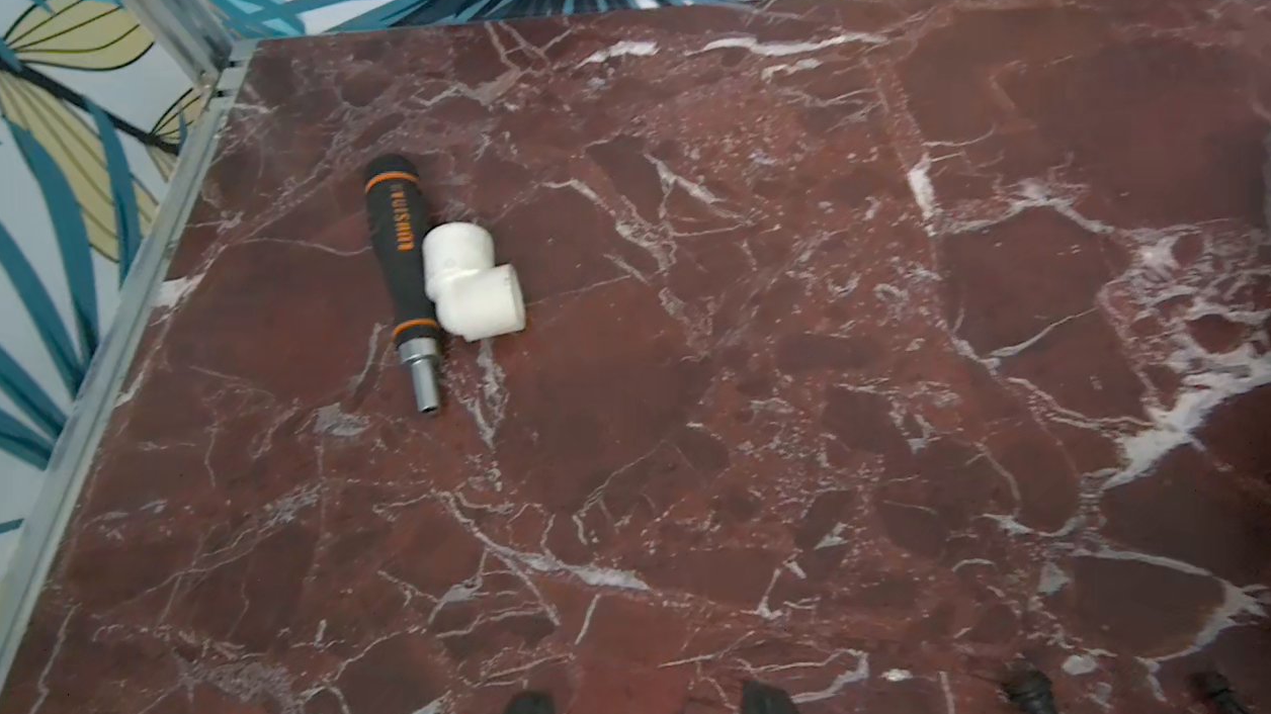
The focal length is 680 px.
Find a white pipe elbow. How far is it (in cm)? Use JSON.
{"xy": [473, 284], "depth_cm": 35.8}
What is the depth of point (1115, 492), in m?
0.308
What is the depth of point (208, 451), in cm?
37.1
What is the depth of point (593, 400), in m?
0.357
